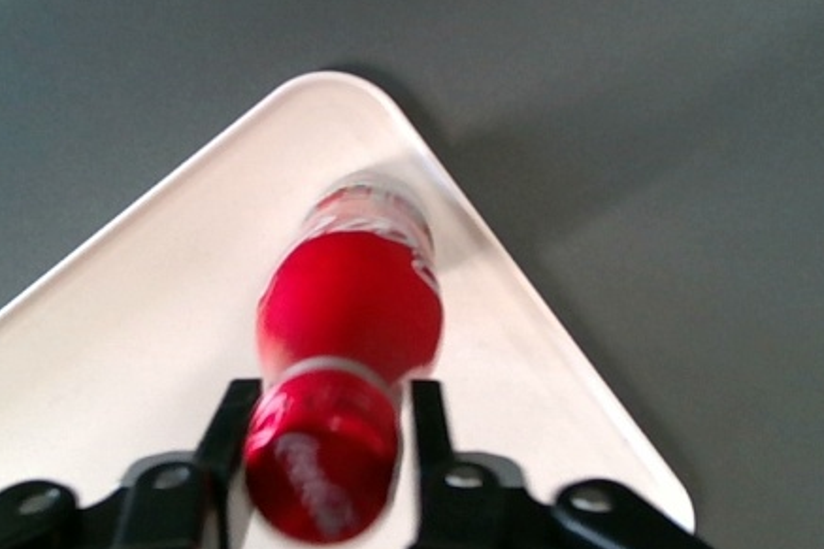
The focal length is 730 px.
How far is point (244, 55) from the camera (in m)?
0.29
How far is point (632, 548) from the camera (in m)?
0.09
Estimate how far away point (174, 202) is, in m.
0.30
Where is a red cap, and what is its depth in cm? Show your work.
Position in the image: (321, 444)
Edge pixels: (321, 370), (321, 542)
Apparent size = 542 - 370 = 172 px
Physical size ≈ 2.8 cm
Distance = focal length × physical size / apparent size = 730 × 2.8 / 172 = 11.9 cm
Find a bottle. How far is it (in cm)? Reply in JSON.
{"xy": [351, 302], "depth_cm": 16.3}
